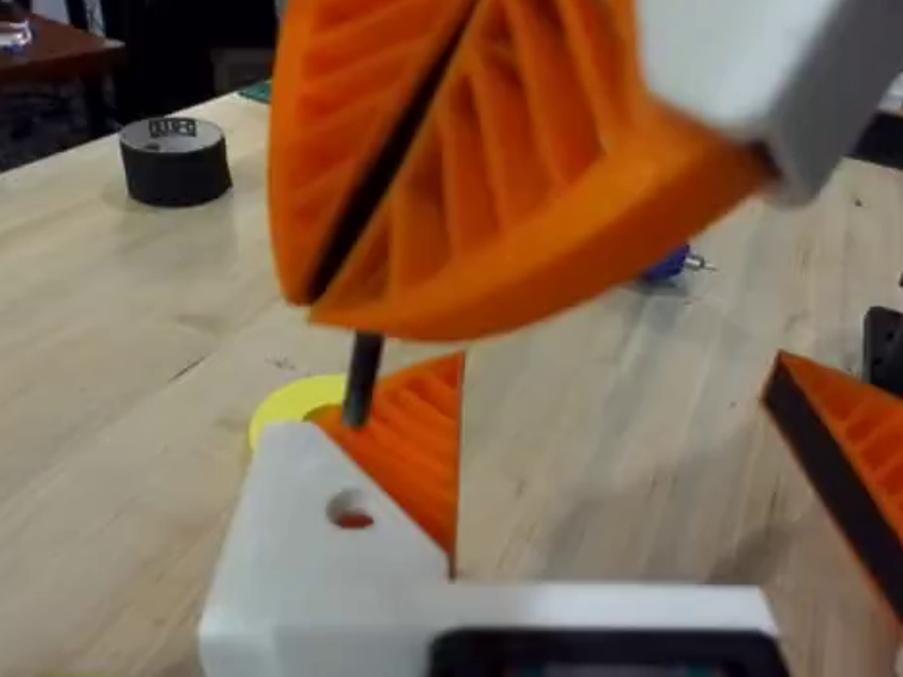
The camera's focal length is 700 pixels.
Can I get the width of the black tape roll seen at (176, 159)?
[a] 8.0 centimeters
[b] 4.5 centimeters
a
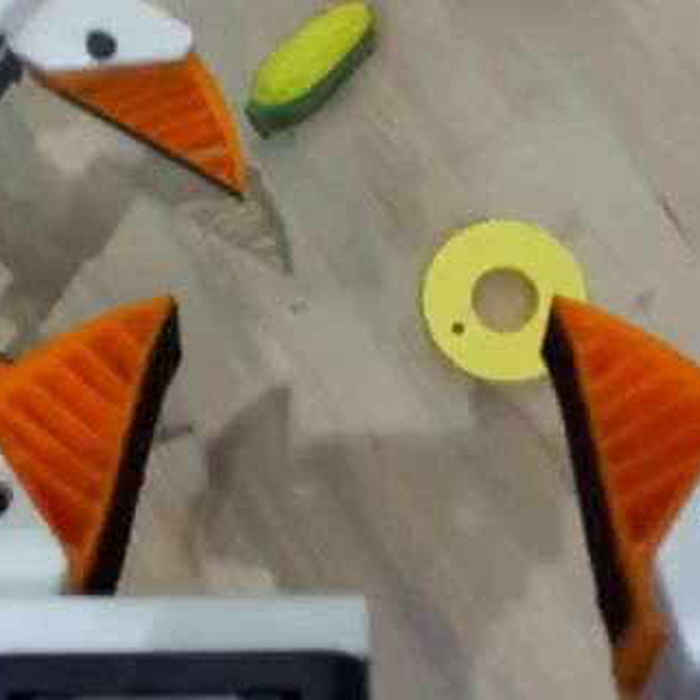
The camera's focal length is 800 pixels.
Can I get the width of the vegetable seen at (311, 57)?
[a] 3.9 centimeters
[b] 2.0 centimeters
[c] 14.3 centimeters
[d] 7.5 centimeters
a
